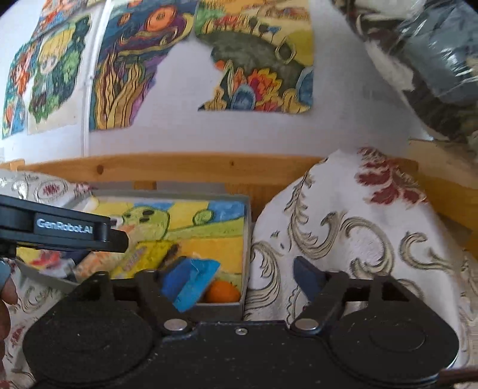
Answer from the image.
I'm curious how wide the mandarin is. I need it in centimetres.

3.1cm

